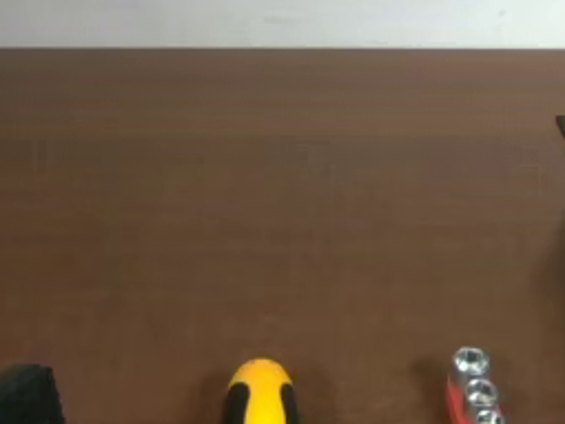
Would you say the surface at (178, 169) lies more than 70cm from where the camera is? nope
